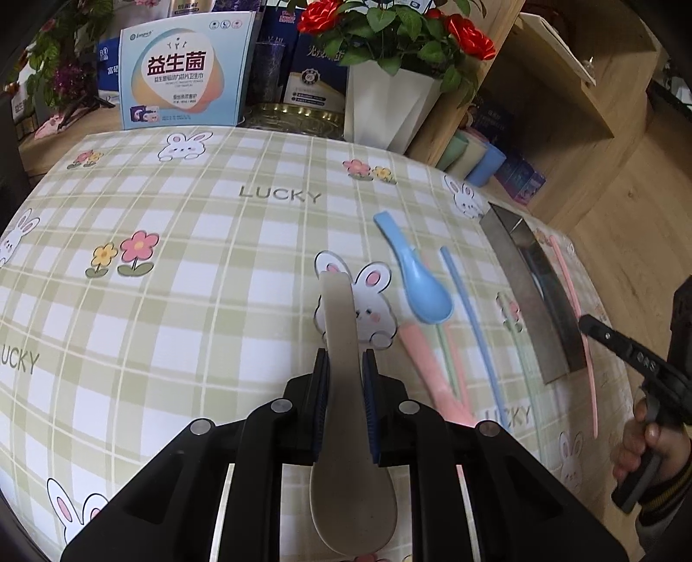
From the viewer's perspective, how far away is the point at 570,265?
0.474 meters

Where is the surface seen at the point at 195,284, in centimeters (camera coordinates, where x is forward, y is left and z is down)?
(18.9, 11.9, -0.3)

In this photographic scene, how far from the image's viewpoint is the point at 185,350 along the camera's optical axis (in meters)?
0.159

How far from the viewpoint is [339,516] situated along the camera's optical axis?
0.080m

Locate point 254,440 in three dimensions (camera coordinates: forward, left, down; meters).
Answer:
(0.061, 0.024, 0.041)

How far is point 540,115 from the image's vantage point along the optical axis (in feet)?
1.674

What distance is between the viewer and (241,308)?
0.626 ft

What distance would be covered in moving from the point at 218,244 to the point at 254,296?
0.064m

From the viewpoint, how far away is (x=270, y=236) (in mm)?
239

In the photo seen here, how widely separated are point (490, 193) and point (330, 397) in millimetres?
647

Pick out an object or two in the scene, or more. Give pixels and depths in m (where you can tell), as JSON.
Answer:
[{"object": "tray", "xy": [519, 277], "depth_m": 0.297}, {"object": "beige spoon", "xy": [346, 346], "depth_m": 0.124}, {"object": "wooden shelf", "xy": [554, 82]}, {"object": "blue chopstick", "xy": [474, 326], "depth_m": 0.249}, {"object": "blue spoon", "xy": [415, 277], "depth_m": 0.246}, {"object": "white flower pot", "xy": [385, 108], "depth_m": 0.348}]

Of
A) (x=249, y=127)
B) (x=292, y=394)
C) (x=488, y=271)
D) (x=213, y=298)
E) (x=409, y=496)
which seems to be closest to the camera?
(x=292, y=394)

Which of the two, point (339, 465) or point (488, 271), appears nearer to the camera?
point (339, 465)

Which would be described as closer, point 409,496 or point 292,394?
point 292,394

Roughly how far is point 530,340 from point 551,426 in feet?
0.373

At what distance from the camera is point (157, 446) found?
0.377ft

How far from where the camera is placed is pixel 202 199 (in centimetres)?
24.2

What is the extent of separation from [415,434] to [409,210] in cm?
31.2
